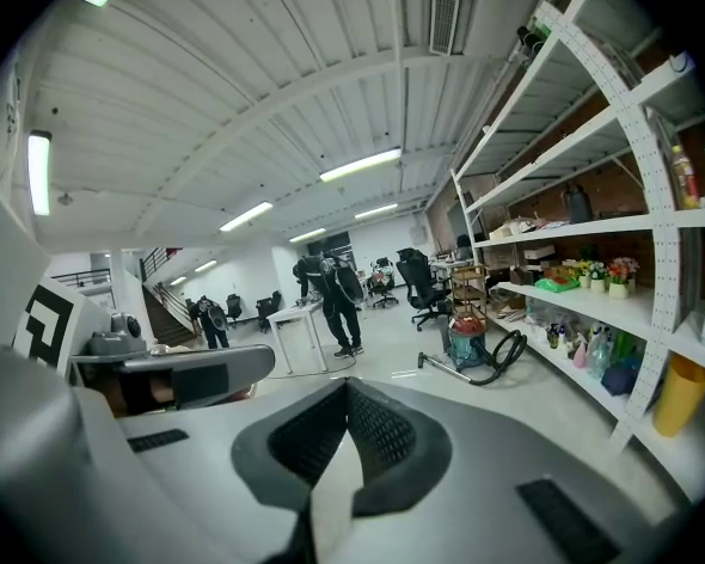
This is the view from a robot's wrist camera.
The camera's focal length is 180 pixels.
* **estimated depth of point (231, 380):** 0.1m
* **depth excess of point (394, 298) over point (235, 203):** 1.4m
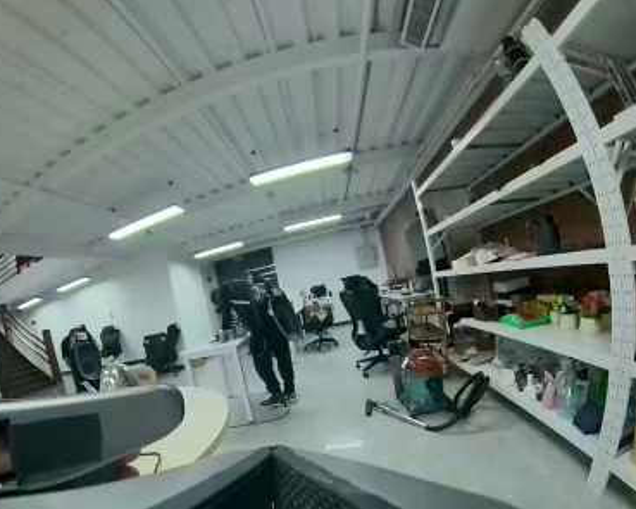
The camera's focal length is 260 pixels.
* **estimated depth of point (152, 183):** 3.1m
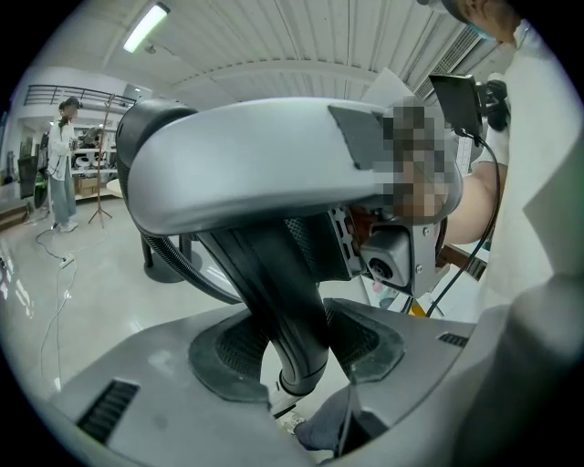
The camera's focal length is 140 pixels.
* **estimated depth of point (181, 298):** 0.8m
